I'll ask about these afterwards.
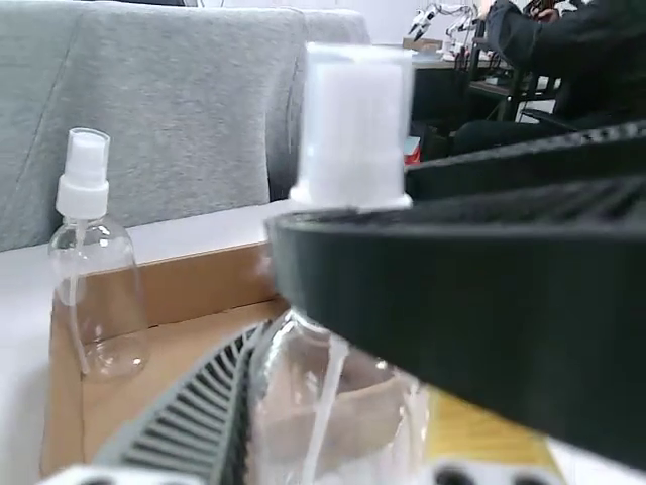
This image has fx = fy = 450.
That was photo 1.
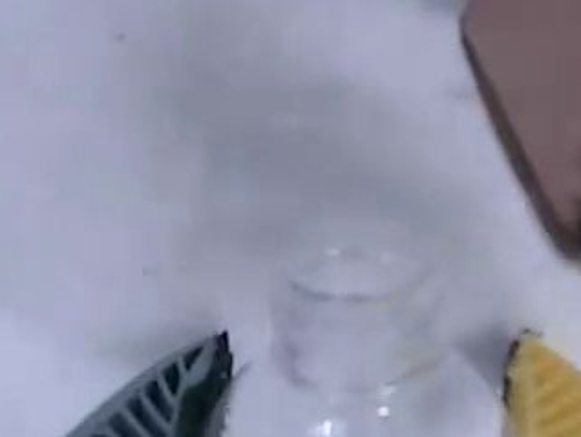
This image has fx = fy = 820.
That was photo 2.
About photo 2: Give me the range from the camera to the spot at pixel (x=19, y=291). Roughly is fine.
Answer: 121 mm.
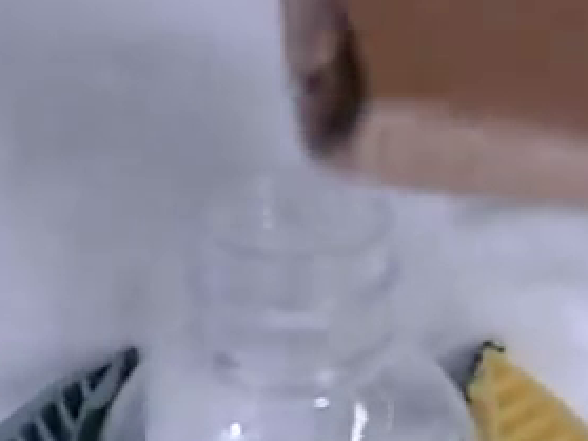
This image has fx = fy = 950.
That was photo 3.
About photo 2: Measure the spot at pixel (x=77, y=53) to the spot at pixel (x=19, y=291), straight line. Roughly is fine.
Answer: 37 mm.
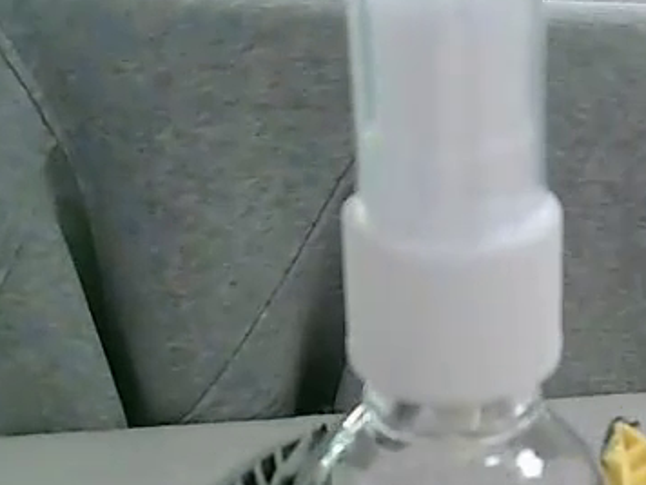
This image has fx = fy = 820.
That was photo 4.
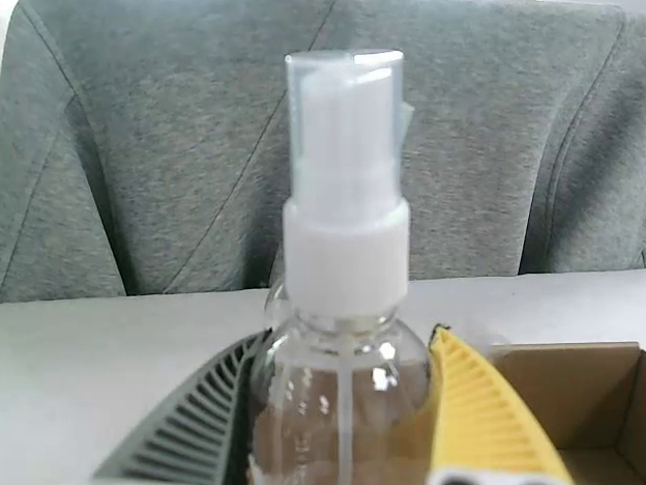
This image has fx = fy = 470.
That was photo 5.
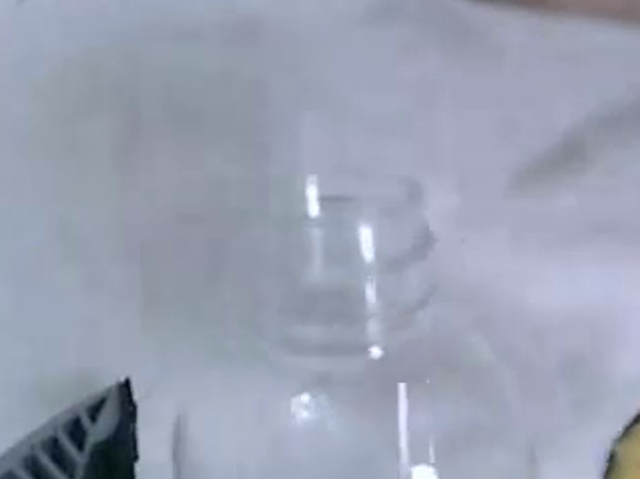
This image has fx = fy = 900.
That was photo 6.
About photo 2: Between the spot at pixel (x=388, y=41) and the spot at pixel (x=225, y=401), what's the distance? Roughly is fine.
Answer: 52 mm.
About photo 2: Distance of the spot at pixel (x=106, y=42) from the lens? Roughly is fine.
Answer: 104 mm.
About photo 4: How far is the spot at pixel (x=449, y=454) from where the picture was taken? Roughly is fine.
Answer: 94 mm.
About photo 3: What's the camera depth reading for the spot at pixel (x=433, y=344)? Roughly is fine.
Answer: 120 mm.
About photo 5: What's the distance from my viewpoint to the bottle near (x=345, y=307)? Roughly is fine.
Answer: 89 mm.
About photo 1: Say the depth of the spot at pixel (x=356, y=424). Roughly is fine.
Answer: 91 mm.
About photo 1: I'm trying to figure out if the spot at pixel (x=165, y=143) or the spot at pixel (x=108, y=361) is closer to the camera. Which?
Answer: The spot at pixel (x=108, y=361).
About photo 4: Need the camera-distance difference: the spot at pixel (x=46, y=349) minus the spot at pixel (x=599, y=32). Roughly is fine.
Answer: 56 mm.
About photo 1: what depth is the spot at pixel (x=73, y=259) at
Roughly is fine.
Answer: 247 mm.
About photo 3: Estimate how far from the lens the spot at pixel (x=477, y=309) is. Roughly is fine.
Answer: 118 mm.
